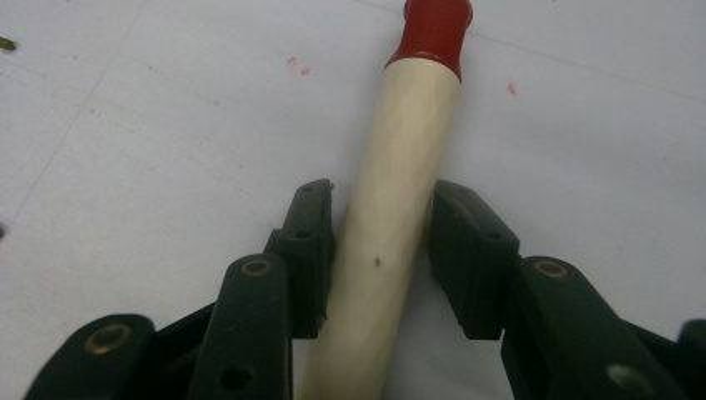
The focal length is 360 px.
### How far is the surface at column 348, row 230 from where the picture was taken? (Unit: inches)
About 3.4 inches.

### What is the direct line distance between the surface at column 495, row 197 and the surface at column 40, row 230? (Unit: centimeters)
Roughly 14.2 centimeters.

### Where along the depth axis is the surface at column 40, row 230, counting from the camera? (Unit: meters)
Estimated at 0.111 meters.

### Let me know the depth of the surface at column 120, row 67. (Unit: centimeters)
Its depth is about 12.6 centimeters.

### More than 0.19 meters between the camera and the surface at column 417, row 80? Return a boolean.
false

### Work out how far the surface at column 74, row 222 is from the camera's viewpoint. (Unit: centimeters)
I'd say 11.2 centimeters.

